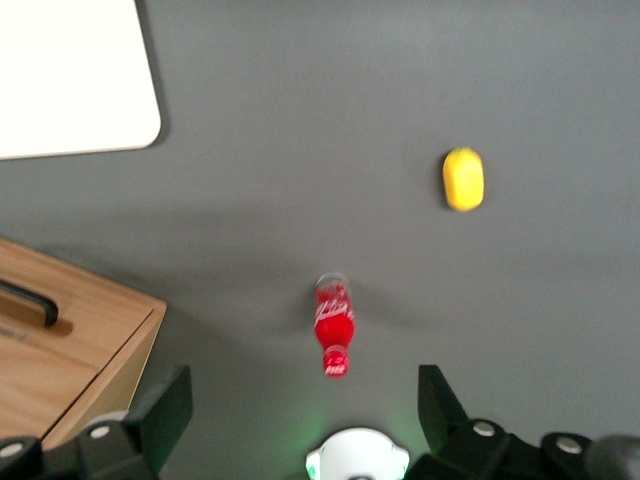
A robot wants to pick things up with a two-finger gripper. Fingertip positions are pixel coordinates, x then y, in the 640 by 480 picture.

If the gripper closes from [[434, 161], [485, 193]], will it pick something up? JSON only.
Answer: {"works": true}

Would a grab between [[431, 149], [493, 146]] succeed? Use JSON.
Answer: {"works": false, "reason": "slips"}

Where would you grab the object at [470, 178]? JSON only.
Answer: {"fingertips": [[432, 197], [487, 161]]}

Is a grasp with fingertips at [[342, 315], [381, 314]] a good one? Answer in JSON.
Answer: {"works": false, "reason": "misses"}

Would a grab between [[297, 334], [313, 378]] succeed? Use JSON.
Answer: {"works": false, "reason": "misses"}

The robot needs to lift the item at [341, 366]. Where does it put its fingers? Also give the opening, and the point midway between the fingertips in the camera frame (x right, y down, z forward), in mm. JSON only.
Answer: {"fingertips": [[315, 345], [353, 344]], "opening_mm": 44, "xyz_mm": [11, 121, 445]}

